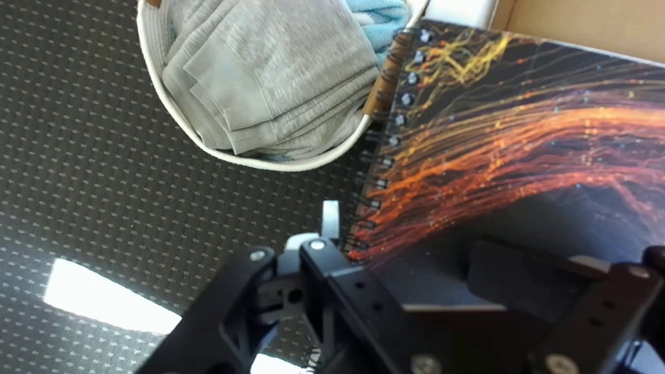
How far off is the spiral-bound book at <519, 156> from whoever took this picture? -> around 13 centimetres
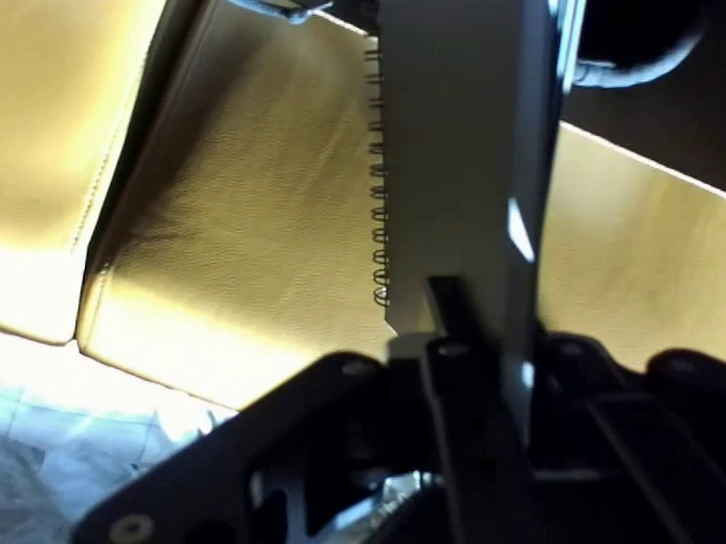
How far off is the surface at <691, 254> from whoever took this picture? -> around 51 centimetres
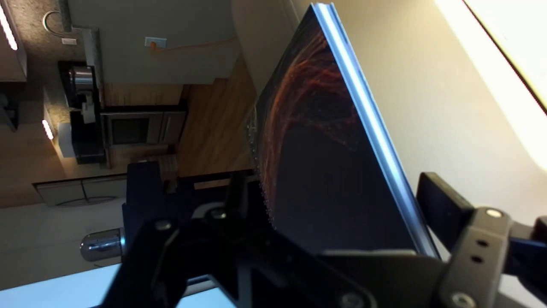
How far off is the dark book at <333, 141> from whoever took this picture? -> around 19 centimetres
